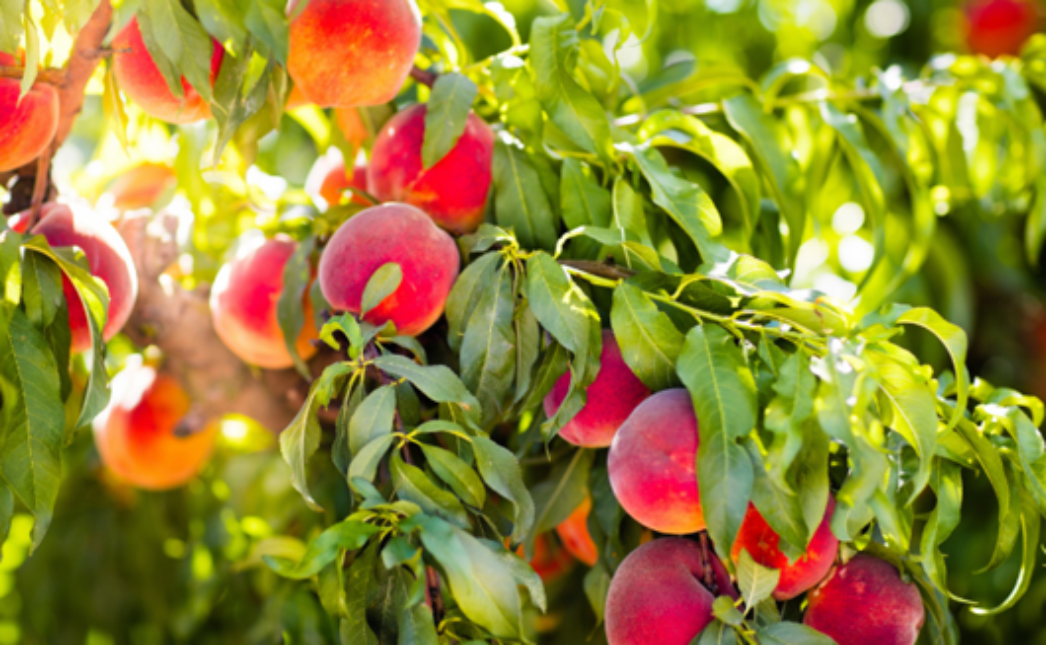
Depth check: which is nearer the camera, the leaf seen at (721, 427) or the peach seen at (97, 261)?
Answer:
The leaf
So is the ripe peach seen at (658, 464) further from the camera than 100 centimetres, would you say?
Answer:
No
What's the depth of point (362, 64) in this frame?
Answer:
Approximately 72.5 centimetres
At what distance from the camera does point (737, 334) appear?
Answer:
Approximately 64.8 centimetres
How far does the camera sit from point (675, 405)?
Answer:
Approximately 64.1 centimetres
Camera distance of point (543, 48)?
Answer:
Approximately 73.0 centimetres
